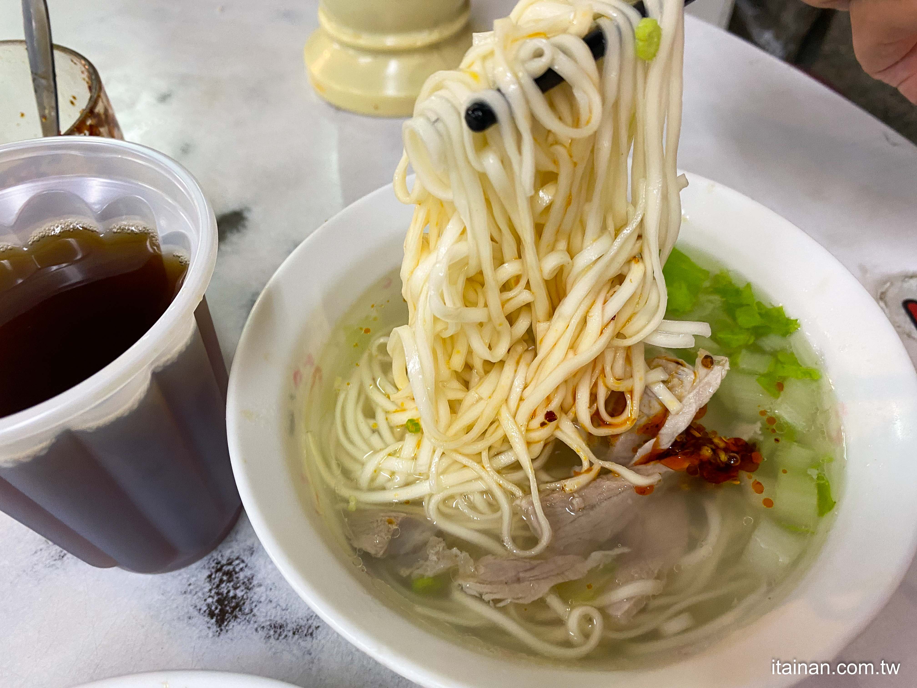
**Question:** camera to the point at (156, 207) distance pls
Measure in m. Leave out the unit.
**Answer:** 0.187

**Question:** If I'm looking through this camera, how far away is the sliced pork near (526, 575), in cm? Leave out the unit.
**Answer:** 20.1

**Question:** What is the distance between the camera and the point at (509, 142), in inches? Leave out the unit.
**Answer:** 6.5

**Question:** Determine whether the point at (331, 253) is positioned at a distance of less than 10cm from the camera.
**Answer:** Nope.

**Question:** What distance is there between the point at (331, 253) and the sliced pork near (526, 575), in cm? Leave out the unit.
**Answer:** 10.9

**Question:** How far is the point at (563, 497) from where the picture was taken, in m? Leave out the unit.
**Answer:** 0.211

